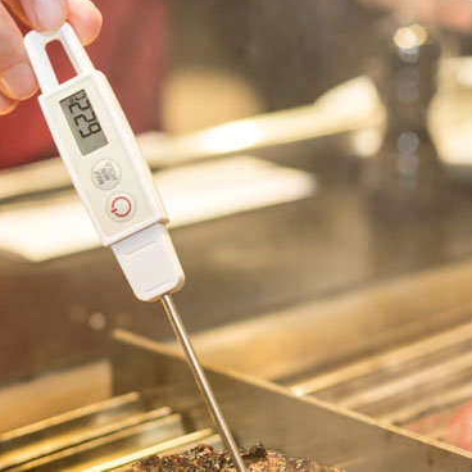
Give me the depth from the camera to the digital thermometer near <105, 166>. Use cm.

Around 63.2 centimetres.

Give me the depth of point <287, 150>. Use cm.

Around 97.5 centimetres.

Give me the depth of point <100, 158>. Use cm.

Around 63.2 centimetres.

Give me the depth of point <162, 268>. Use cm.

Around 63.7 centimetres.

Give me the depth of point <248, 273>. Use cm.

Around 83.6 centimetres.

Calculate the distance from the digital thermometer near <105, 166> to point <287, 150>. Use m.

Around 0.348 metres.

